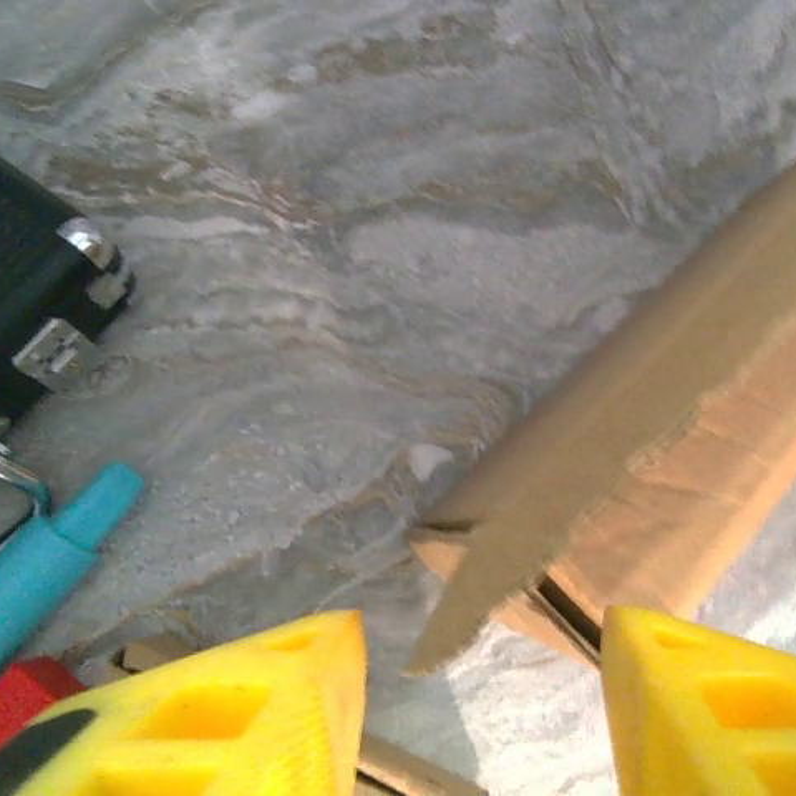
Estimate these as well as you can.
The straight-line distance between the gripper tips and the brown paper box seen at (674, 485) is ninety-eight millimetres.
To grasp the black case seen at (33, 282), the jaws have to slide left.
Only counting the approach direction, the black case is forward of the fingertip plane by one hundred eighty-one millimetres.
